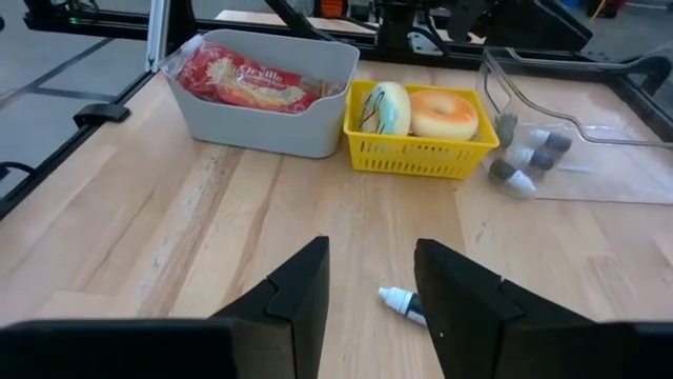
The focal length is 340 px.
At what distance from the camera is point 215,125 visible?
1.234ft

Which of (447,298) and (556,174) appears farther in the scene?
(556,174)

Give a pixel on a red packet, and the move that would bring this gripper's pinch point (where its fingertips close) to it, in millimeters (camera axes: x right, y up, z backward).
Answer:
(247, 76), offset (-116, 153, -284)

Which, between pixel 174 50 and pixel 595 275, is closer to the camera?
pixel 595 275

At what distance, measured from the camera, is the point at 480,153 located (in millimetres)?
337

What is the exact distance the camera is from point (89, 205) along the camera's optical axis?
32.1 centimetres

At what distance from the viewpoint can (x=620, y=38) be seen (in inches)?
114.52

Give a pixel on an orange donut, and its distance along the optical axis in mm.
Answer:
(444, 113), 354 mm

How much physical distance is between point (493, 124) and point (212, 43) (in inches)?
13.26

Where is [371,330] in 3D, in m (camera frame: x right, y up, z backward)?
(0.025, -0.102, -0.250)

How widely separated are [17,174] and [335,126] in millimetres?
324

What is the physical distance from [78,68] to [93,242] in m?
2.548

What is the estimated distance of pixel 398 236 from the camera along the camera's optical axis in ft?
1.032

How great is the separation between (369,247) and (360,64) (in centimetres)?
37.2

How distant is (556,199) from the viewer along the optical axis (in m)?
0.360

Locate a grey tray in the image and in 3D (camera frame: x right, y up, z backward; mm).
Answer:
(264,126), at (-79, 69, -363)

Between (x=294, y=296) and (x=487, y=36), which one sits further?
(x=487, y=36)

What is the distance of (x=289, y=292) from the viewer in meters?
0.068

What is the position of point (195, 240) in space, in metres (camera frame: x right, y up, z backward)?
(-0.127, -0.043, -0.299)

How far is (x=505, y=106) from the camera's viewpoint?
0.327 m
